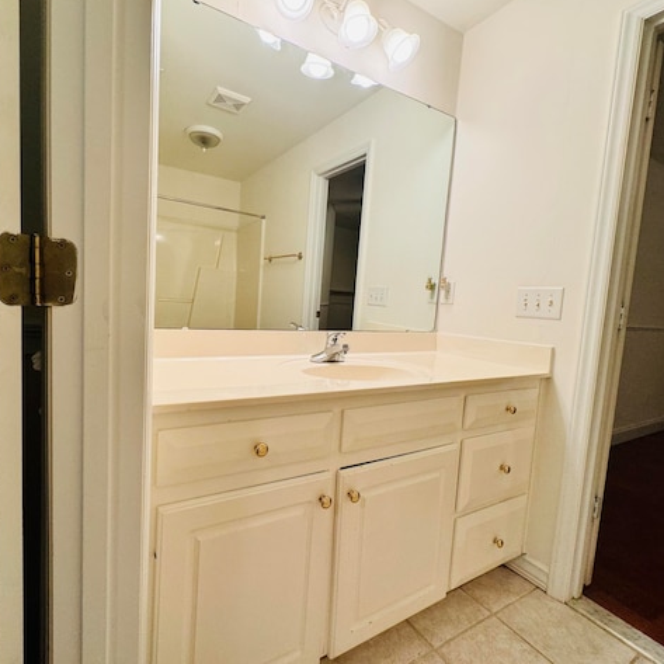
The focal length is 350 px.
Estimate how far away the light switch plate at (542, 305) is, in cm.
125.6
